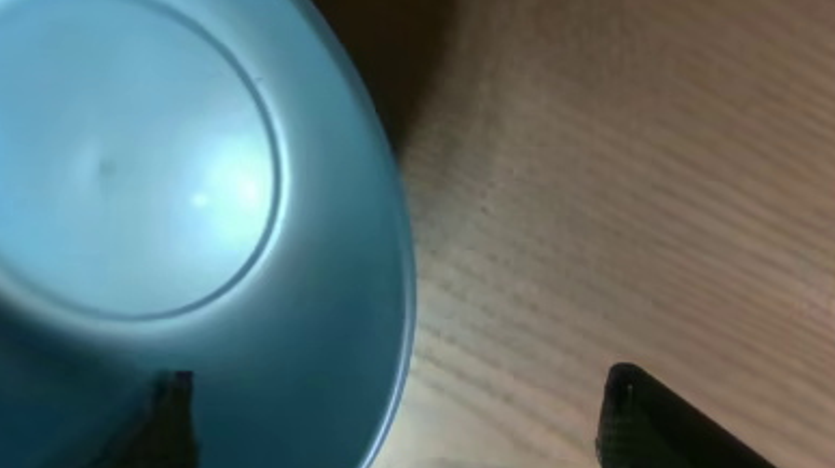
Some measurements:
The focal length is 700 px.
How far to the left or right of where the gripper is pointing is the blue bowl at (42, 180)? Left 9.0 centimetres.
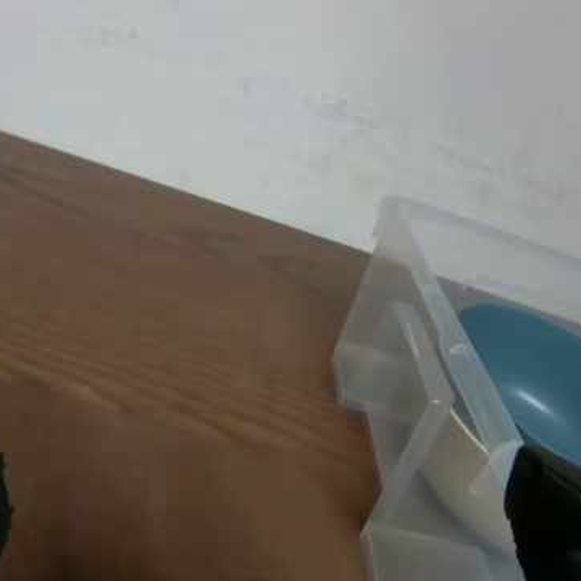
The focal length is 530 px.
How far to the left or right of where the gripper is pointing is the container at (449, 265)? Right 15.6 centimetres.
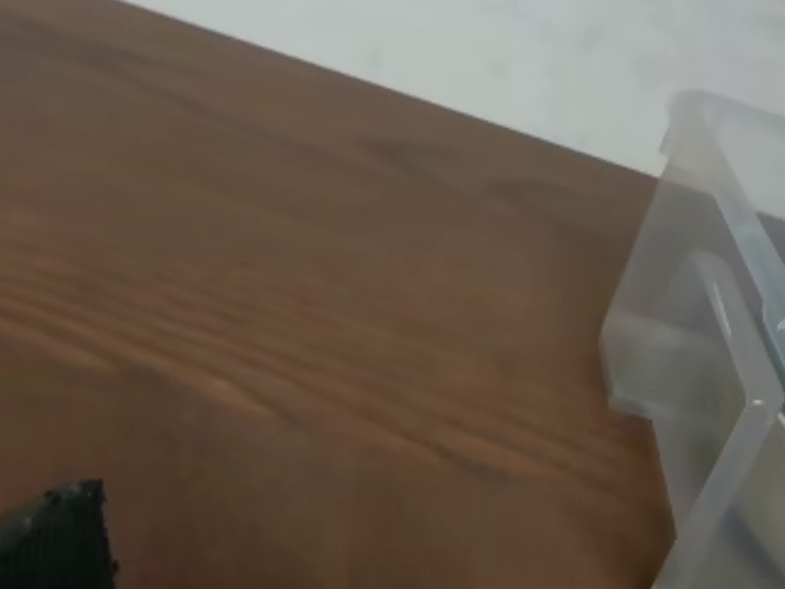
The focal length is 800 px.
How far to the left or right of where the gripper is pointing is the container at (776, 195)? Right 15.3 centimetres.
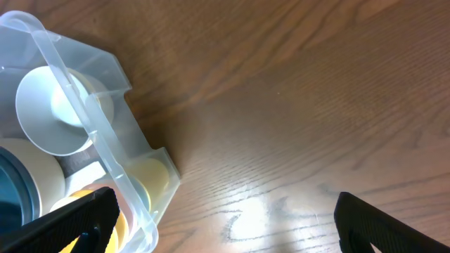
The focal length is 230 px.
How far to the left or right of where the gripper is pointing is the container at (22, 35)? Left 21.5 centimetres.
